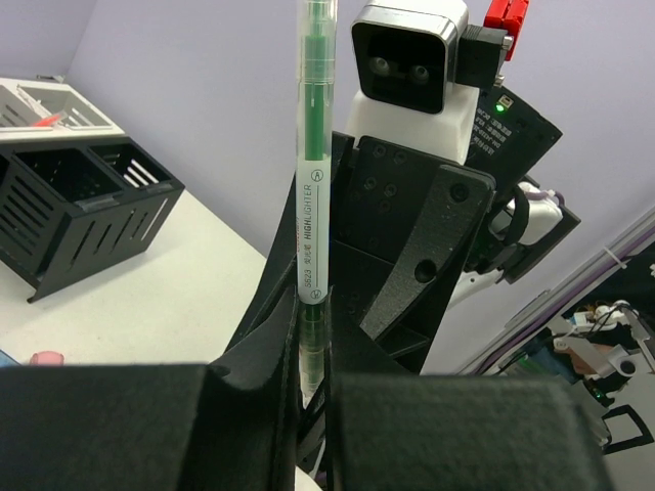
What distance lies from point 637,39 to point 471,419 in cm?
79.2

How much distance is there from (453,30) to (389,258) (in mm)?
95

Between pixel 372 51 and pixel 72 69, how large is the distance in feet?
3.07

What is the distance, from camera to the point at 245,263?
743 millimetres

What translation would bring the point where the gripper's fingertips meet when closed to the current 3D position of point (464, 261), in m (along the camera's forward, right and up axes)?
(0.017, 0.062, 0.019)

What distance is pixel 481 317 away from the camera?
0.78 metres

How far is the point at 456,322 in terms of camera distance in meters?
0.79

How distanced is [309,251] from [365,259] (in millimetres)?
65

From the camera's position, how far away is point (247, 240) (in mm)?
849

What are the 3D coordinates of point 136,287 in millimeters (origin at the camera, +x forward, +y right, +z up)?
(535, -266, -53)

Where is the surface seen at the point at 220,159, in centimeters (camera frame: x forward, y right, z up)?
(81.3, -23.1, 18.3)

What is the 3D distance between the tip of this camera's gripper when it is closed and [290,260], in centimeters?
2.7

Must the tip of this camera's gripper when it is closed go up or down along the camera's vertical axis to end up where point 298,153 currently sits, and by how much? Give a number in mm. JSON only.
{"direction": "up", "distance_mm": 52}

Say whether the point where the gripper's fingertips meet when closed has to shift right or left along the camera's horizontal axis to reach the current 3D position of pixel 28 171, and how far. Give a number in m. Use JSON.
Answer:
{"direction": "left", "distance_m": 0.286}

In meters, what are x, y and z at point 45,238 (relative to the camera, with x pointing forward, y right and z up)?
(0.400, -0.292, 0.010)

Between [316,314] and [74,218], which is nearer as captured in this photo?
[316,314]

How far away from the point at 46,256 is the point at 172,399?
1.540 ft

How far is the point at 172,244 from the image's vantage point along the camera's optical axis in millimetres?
649

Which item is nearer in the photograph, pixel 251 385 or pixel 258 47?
pixel 251 385

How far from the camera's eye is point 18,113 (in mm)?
454

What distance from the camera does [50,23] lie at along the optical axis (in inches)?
29.08

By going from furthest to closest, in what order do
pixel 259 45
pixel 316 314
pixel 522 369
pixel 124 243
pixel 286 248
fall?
pixel 522 369, pixel 259 45, pixel 124 243, pixel 286 248, pixel 316 314

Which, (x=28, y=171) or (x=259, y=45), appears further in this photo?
(x=259, y=45)

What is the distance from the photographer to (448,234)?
0.506ft

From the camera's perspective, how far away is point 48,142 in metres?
0.43

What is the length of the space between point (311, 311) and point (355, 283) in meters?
0.06

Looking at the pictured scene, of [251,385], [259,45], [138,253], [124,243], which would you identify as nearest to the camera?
[251,385]
